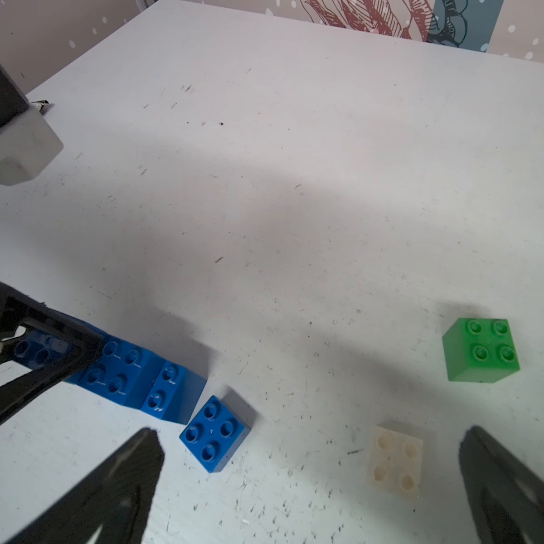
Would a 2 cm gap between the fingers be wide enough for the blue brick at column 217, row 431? no
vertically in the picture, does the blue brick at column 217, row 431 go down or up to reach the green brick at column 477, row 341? up
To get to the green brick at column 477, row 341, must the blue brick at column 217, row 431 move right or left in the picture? right
